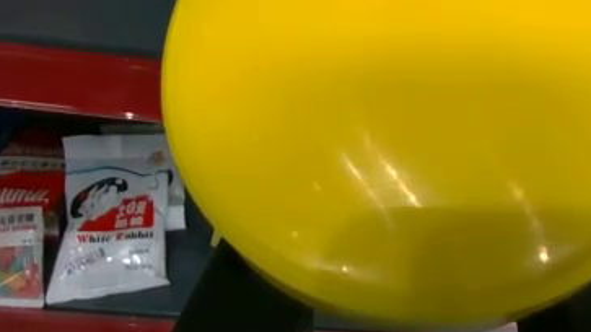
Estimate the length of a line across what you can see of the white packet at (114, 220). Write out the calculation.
Actual size ≈ 17.6 cm
Edge pixels: (106, 295), (122, 159)
Size in pixels = √((122 − 106)² + (295 − 159)²) = 137 px
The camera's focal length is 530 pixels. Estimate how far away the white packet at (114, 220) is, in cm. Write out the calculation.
Depth = focal length × actual size ÷ size in pixels = 530 × 17.6 ÷ 137 = 68.1 cm
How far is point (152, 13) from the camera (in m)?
0.359
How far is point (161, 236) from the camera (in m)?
0.677
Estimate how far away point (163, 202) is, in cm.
69.6
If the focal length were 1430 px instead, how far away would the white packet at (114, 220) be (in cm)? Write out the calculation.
Depth = focal length × actual size ÷ size in pixels = 1430 × 17.6 ÷ 137 = 183.7 cm
